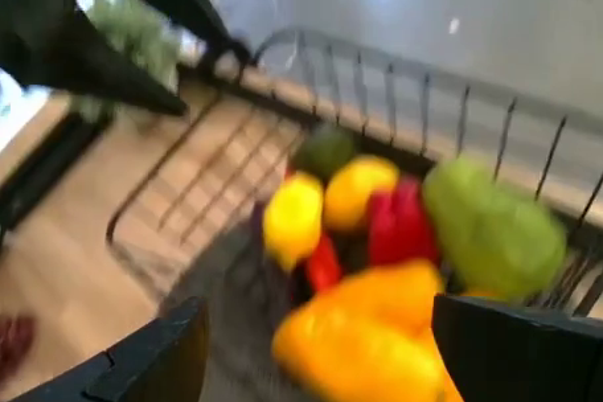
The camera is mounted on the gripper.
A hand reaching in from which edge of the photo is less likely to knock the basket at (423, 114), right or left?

left

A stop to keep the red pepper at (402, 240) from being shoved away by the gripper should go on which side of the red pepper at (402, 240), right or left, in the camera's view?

right

